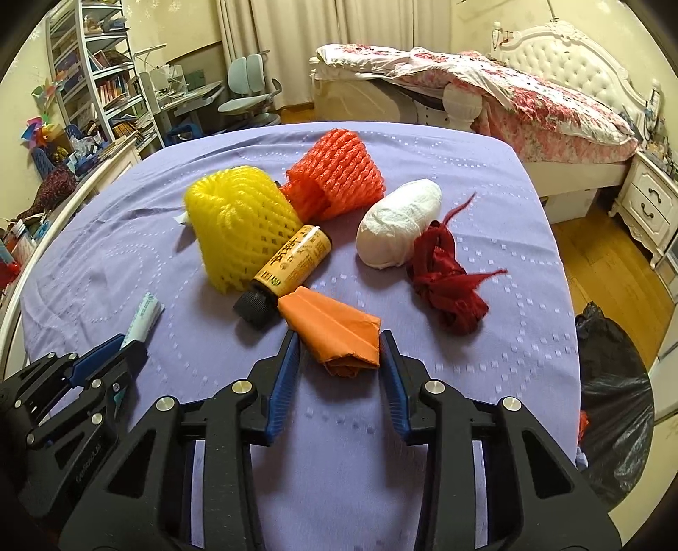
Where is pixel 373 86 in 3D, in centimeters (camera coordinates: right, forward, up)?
(12.7, 79.3, 70.4)

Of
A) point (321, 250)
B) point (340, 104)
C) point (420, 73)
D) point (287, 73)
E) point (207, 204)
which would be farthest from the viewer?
point (287, 73)

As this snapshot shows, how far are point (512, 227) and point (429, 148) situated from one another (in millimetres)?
150

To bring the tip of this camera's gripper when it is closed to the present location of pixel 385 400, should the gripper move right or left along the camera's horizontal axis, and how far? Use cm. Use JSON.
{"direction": "right", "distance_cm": 2.0}

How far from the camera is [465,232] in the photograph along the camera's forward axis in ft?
0.56

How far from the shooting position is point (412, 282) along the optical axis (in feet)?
0.49

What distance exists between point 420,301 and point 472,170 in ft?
0.56

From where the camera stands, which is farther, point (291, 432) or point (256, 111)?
point (256, 111)

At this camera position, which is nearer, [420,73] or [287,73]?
[420,73]

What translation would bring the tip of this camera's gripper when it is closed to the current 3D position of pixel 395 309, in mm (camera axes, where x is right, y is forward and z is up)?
(29, 11, 17)

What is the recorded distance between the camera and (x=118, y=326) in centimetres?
14.9

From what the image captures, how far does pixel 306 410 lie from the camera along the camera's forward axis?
110mm

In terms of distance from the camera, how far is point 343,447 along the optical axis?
97 mm

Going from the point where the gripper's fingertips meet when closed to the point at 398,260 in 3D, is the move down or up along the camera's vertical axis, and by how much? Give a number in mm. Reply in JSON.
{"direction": "up", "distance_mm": 45}

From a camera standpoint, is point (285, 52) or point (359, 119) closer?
point (359, 119)

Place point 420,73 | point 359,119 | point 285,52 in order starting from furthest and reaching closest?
point 285,52 → point 359,119 → point 420,73

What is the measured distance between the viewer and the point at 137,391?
116 millimetres

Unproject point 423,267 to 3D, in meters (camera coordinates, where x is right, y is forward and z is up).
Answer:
(0.045, 0.136, 0.004)

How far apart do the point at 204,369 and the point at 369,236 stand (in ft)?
0.40

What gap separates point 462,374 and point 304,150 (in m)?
0.29

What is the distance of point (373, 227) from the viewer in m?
0.14

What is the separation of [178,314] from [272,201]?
0.10 metres

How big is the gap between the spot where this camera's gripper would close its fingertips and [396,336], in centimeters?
2.8

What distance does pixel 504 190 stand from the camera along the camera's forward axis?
0.659ft

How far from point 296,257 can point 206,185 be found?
7.0 centimetres

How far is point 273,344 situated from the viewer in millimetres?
135

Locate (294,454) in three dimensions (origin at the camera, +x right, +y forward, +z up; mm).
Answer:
(-21, 96, -81)
